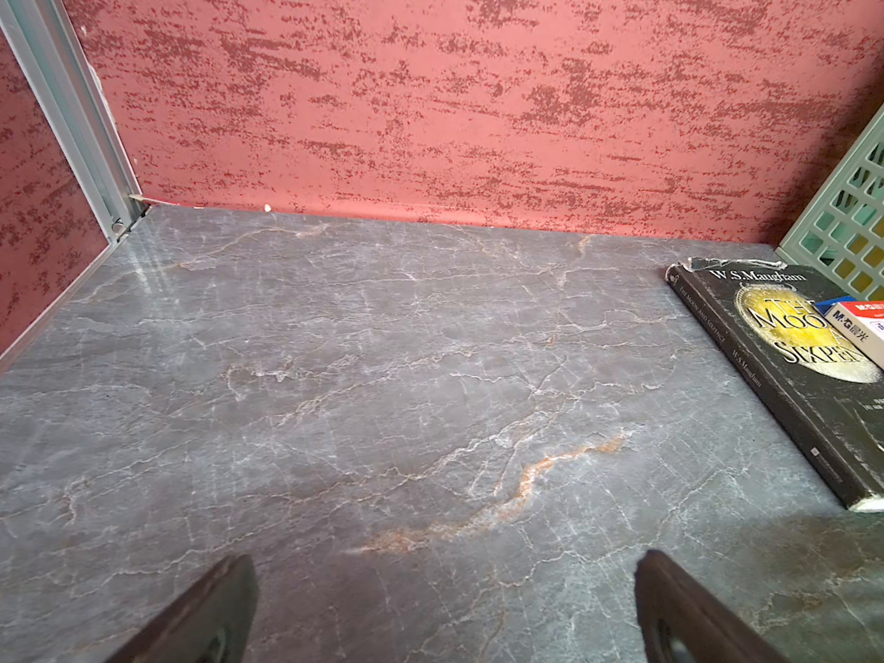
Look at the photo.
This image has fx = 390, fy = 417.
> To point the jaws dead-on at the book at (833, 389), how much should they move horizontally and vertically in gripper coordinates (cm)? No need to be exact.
Move 27 cm to the right and 6 cm down.
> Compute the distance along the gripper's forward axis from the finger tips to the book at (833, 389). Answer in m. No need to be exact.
It's 0.17 m.
